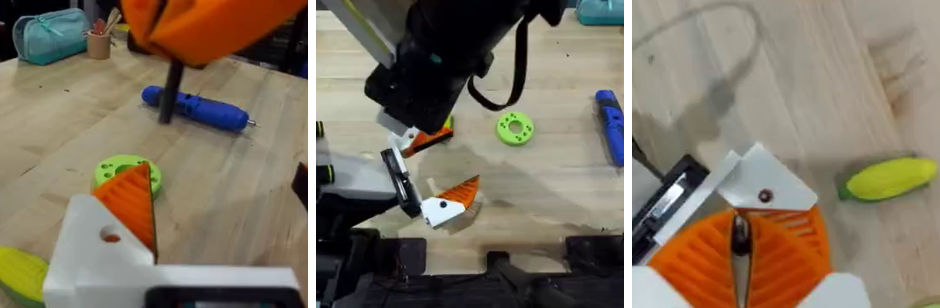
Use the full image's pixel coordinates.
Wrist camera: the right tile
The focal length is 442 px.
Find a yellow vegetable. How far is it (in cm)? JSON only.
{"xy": [890, 178], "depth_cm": 40.5}
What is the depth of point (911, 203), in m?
0.433
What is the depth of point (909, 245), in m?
0.437
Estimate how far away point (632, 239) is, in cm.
26.2
